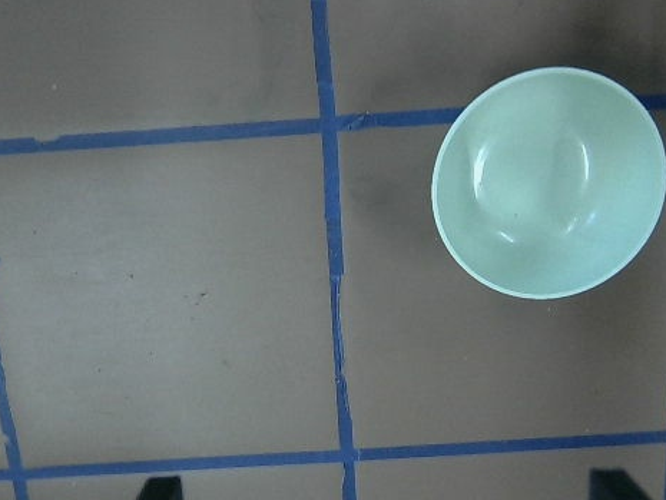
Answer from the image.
(1) Which of these is closer to the viewer: the surface at (x=17, y=456) or the surface at (x=438, y=189)?
Solution: the surface at (x=438, y=189)
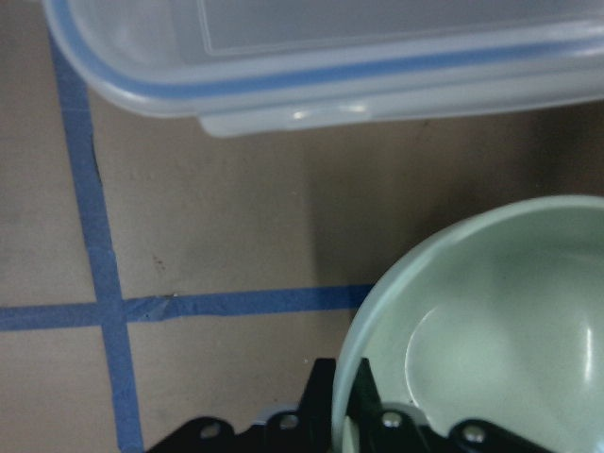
(2) Which of these is closer to the viewer: the surface at (x=325, y=121) or the surface at (x=460, y=145)?
Solution: the surface at (x=325, y=121)
